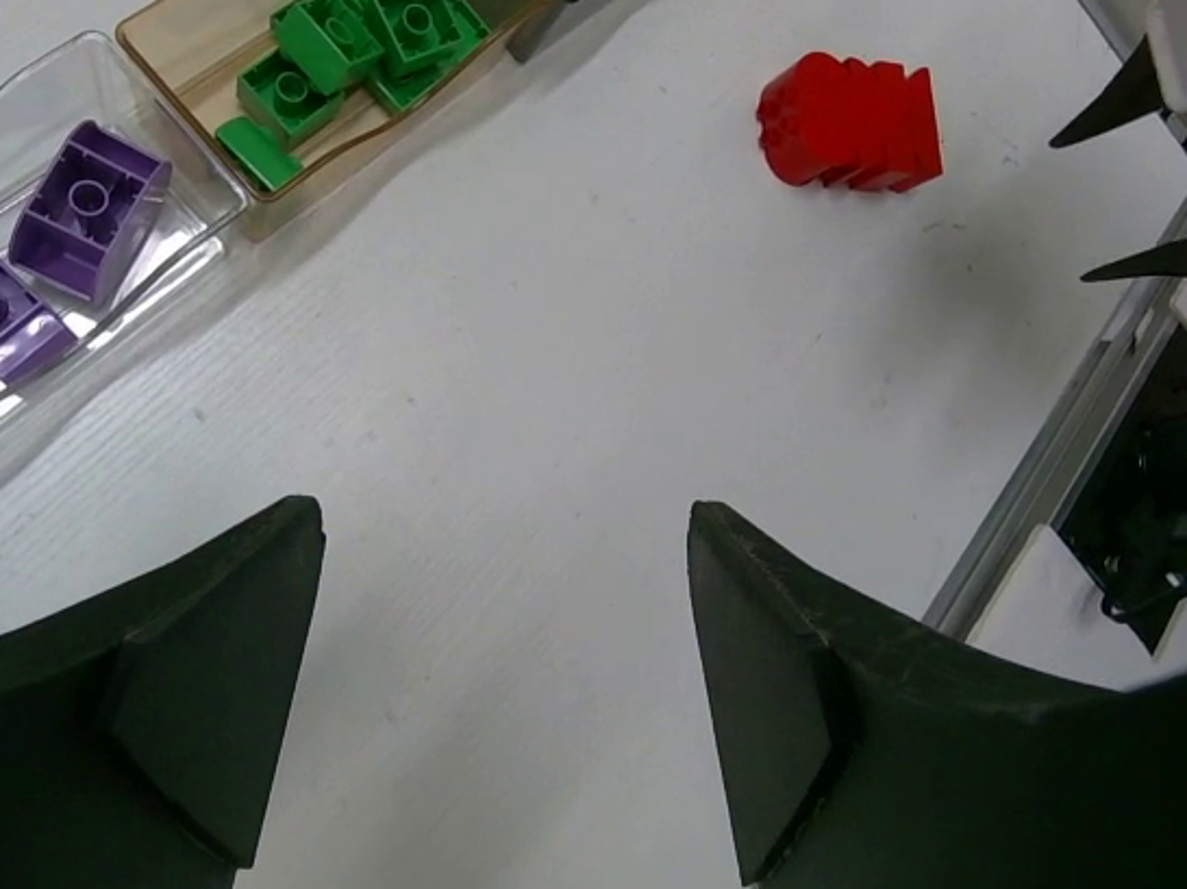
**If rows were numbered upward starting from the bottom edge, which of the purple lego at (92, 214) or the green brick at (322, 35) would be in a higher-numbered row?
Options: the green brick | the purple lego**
the green brick

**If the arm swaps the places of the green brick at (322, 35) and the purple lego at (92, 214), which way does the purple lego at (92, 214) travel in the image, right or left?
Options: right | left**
right

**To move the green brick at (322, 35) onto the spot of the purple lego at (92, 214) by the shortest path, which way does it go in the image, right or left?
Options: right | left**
left

